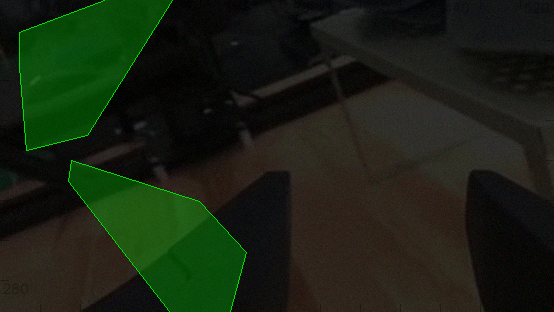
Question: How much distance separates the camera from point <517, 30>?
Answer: 24.6 centimeters

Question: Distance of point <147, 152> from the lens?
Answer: 77.1 centimeters

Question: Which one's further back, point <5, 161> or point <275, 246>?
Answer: point <5, 161>

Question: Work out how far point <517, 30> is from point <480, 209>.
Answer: 17.4 centimeters

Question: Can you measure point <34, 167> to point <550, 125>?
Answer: 64.3 centimeters

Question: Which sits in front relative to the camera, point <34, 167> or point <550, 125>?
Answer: point <550, 125>

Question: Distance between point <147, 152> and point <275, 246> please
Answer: 70.0 centimeters

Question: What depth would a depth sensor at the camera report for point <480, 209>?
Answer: 9.7 centimeters

